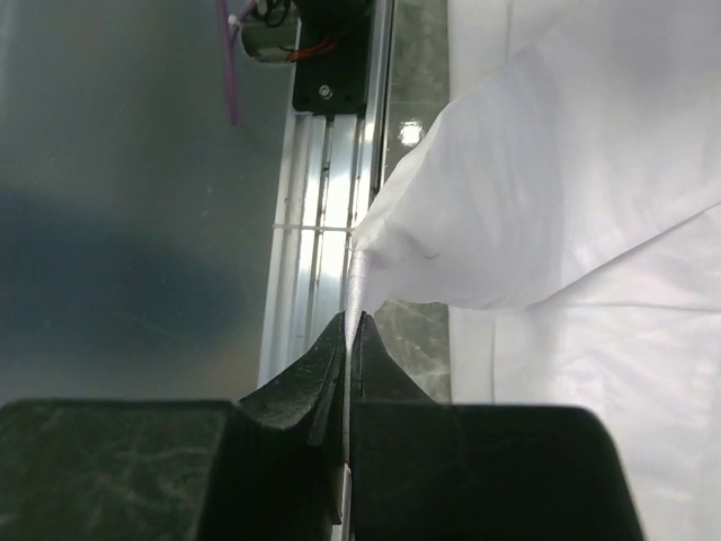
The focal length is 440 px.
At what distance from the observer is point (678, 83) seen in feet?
1.100

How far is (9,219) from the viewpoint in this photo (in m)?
0.494

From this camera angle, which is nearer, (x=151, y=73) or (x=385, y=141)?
(x=385, y=141)

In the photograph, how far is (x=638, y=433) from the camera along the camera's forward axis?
0.311 m

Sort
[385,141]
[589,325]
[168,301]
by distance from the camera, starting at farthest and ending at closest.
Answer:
1. [168,301]
2. [385,141]
3. [589,325]

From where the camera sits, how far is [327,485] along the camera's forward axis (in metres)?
0.060

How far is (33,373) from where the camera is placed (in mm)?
455

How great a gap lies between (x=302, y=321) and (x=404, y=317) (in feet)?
0.297

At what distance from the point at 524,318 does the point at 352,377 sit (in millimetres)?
279

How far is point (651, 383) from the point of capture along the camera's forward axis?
12.29 inches

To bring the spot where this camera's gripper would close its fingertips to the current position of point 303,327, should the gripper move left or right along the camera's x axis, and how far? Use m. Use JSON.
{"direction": "left", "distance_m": 0.052}

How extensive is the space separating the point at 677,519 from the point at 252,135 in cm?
45.6

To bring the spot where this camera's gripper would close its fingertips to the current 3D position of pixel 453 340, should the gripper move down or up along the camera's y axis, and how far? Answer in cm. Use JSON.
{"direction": "down", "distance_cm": 3.9}

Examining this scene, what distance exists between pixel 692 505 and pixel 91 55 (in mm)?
695

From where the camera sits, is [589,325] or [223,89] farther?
[223,89]

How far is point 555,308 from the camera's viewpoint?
0.336m

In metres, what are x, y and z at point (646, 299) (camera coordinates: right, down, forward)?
(0.202, 0.023, 0.321)

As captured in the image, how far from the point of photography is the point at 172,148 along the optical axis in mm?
446

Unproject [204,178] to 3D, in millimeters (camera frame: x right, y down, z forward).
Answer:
(-161, -87, 431)

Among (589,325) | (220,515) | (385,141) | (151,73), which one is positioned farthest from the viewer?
(151,73)

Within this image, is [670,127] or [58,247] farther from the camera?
[58,247]

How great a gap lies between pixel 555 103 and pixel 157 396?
0.434 m

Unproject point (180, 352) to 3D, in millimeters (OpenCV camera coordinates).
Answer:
(-177, 79, 413)

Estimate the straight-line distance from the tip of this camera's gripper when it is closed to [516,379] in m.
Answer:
0.232

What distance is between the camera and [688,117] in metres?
0.330

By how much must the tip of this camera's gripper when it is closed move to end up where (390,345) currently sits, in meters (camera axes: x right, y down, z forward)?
(0.023, 0.045, 0.217)

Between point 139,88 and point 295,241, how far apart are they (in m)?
0.257
